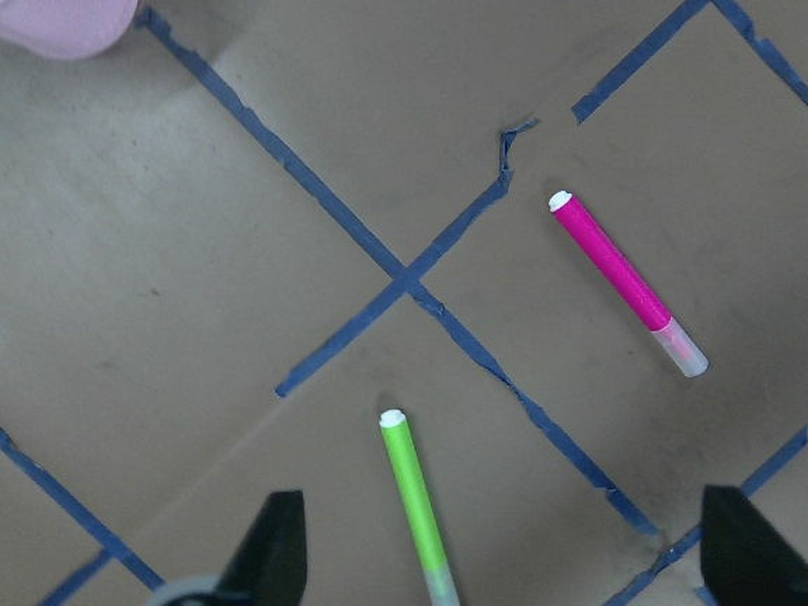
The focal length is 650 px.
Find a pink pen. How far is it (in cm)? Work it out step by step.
Position in the image: (571, 213)
Opposite edges: (556, 195), (700, 372)
Span in the image = √((700 − 556)² + (372 − 195)²) = 228 px
Actual span ≈ 13.4 cm
Depth = focal length × actual span ÷ span in the image = 650 × 13.4 ÷ 228 = 38.2 cm
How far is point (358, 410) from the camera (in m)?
0.384
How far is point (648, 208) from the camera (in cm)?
37.7
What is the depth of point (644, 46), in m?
0.367
